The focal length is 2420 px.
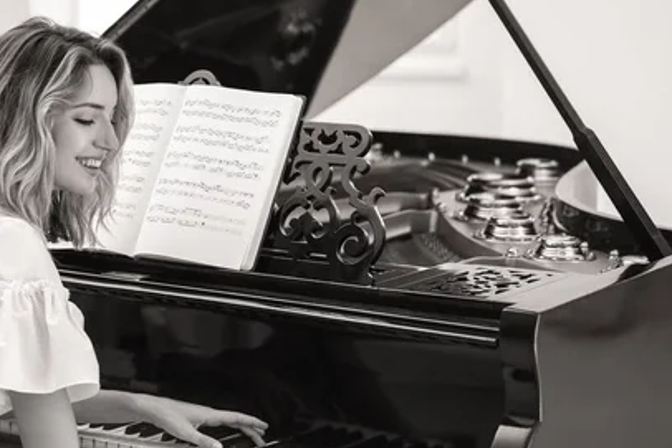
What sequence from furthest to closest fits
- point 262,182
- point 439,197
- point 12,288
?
point 439,197 > point 262,182 > point 12,288

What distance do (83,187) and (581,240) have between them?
1703mm

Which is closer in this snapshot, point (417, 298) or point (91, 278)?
point (417, 298)

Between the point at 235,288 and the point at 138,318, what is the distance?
0.42 m

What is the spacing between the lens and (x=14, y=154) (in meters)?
3.63

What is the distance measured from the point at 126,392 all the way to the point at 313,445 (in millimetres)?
380

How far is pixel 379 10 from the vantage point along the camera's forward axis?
632 centimetres

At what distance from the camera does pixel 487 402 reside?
12.4 feet

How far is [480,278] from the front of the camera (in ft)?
13.4

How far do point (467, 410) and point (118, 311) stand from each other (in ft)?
3.24

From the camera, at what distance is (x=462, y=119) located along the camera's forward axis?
13601mm

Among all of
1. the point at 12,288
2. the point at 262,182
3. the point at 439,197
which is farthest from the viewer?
the point at 439,197

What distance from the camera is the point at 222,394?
4325 millimetres

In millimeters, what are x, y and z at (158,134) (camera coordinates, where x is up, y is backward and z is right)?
(169, -4574, -336)

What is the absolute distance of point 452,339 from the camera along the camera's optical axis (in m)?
3.72

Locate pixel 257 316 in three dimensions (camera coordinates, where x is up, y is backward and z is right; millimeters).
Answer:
(-158, -4123, -134)

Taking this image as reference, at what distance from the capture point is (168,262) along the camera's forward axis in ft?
14.3

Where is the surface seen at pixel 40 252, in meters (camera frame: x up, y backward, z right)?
(-0.04, -3.60, -0.44)

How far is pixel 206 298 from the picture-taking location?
4162mm

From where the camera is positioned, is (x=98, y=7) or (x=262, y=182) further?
(x=98, y=7)

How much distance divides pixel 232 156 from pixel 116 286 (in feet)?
1.05

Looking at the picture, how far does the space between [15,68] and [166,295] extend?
0.66 meters

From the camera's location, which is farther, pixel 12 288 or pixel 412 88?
pixel 412 88
